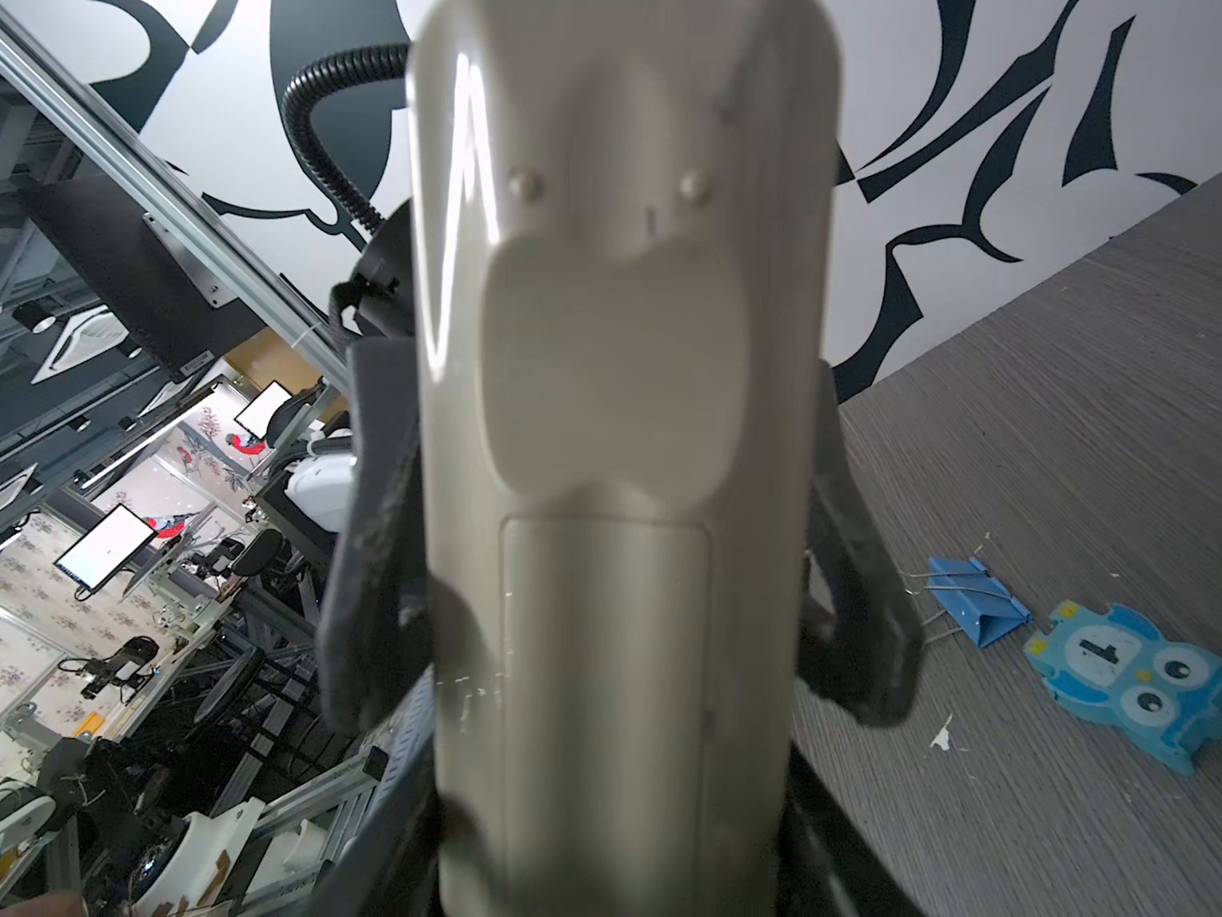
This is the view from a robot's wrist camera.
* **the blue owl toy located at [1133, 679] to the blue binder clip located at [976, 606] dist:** 3.0 inches
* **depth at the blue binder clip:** 12.6 inches
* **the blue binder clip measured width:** 1.4 inches
